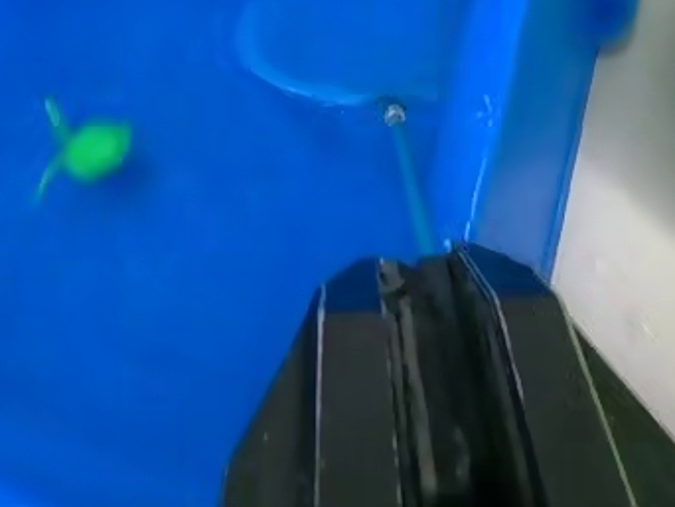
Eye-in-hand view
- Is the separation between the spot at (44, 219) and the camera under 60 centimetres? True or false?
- true
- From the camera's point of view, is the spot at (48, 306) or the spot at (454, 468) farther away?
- the spot at (48, 306)
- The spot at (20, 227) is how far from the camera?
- 26.5 centimetres
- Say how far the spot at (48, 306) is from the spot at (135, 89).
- 7.3 centimetres
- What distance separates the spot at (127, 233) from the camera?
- 23.9 centimetres
